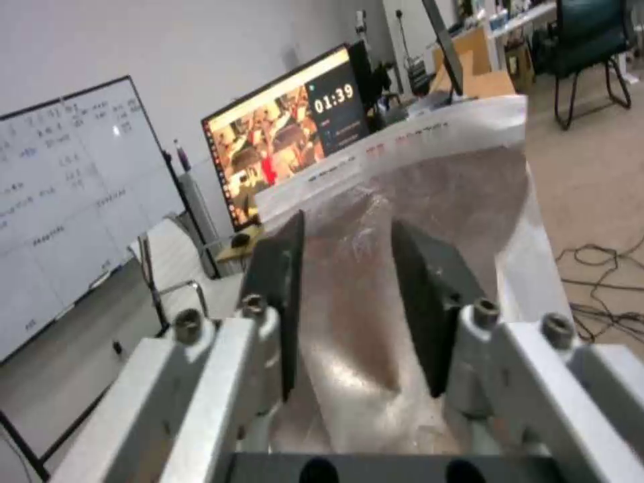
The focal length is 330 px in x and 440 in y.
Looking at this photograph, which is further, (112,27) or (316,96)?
(112,27)

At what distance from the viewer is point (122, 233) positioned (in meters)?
2.617

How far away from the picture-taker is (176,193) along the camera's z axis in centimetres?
313.4

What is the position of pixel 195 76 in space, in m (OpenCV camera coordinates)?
(-1.400, -1.388, 3.605)

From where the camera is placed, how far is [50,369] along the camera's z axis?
2.239 meters

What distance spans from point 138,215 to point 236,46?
2.284 meters

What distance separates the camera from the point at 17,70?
2.308 meters

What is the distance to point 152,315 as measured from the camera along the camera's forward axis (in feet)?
9.564

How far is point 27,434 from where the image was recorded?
2095 millimetres

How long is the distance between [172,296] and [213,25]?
9.330 ft

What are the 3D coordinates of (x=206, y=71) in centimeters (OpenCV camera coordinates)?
(-132.5, -147.8, 373.3)

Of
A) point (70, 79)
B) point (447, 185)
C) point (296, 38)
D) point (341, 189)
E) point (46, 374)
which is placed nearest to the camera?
point (447, 185)

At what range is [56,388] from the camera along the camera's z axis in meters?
2.259

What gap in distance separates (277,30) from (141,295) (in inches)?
141.62

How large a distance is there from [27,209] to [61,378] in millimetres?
907

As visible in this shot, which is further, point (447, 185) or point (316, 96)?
point (316, 96)

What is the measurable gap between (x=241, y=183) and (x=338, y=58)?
546 mm

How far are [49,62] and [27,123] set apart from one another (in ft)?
1.808

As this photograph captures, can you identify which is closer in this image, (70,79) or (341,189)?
(341,189)

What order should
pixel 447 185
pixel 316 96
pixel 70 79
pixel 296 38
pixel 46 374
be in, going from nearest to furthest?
pixel 447 185, pixel 316 96, pixel 46 374, pixel 70 79, pixel 296 38

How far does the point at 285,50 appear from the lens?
5068 mm

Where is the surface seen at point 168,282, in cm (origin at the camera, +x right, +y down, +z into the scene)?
(-108.0, 21.3, 229.3)

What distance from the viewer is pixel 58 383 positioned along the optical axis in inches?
89.30
